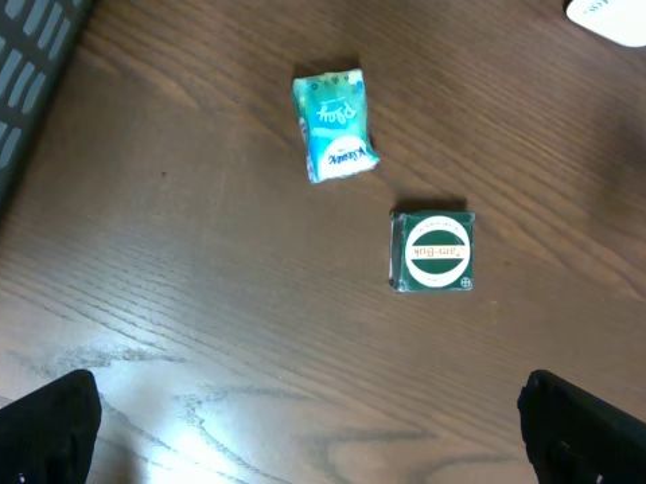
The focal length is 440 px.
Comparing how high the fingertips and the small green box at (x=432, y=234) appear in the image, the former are lower.
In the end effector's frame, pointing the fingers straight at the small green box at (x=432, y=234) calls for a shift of 10.0cm to the right and 7.3cm down.
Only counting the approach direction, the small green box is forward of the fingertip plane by 24.0cm.
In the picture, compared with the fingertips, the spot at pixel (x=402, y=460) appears lower.
